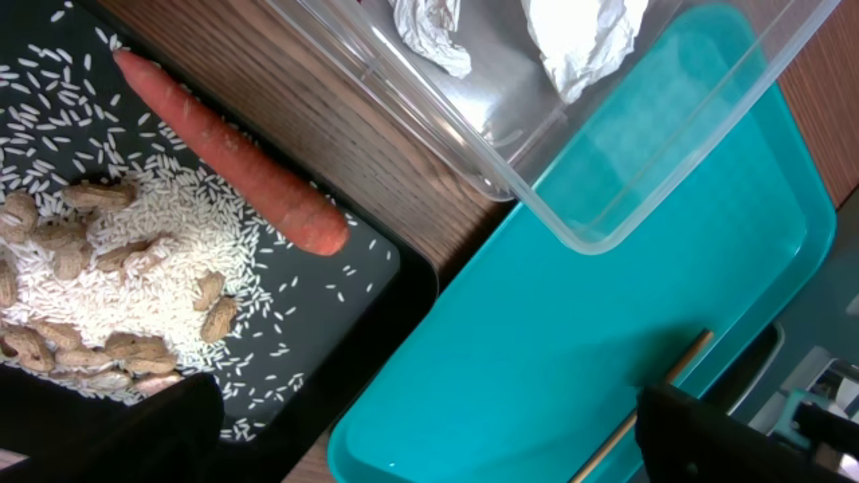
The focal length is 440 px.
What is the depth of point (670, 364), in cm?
39.8
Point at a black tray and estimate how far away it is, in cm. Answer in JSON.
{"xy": [51, 411], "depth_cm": 22.6}
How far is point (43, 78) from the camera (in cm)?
18.4
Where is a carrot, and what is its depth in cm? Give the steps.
Location: (278, 193)
Edge pixels: (213, 168), (241, 135)
Span in the image = sqrt((241 - 213)^2 + (168 - 135)^2) = 43 px
Actual span: about 2.0 cm
Depth = focal length * actual span / span in the image = 440 * 2.0 / 43 = 20.5 cm
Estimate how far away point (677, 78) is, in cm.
29.1
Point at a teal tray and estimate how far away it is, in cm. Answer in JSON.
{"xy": [556, 328], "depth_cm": 33.5}
